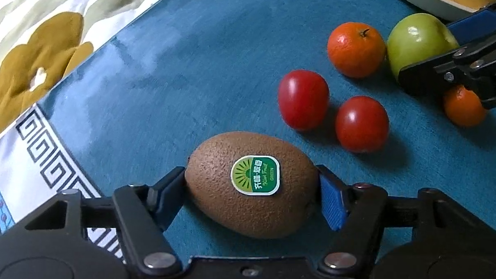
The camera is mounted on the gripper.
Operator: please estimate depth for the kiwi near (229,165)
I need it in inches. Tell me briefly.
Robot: The distance from the camera to the kiwi near (229,165) is 4.9 in.
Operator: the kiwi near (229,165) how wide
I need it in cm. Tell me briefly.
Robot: The true width of the kiwi near (229,165) is 5.8 cm.
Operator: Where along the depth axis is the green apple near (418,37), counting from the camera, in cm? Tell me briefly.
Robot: In camera coordinates, the green apple near (418,37) has a depth of 15.9 cm.
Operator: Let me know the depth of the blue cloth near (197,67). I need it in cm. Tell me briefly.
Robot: The blue cloth near (197,67) lies at roughly 20.5 cm from the camera.
